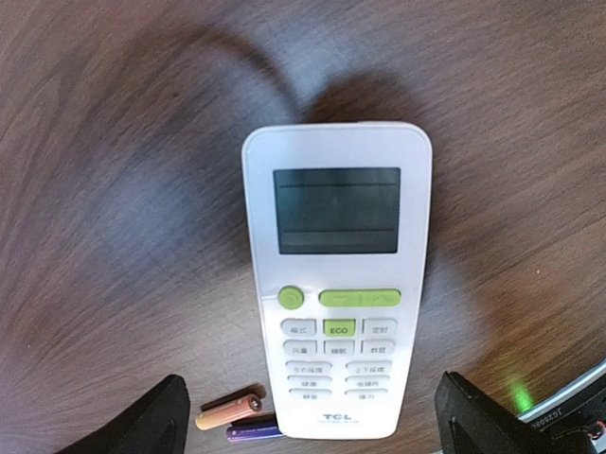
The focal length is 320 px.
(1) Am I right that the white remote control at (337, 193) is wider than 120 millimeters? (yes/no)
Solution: No.
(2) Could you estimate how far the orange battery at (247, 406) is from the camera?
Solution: It's roughly 138 millimeters from the lens.
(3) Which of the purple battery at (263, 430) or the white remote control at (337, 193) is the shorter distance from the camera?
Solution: The white remote control sits closer.
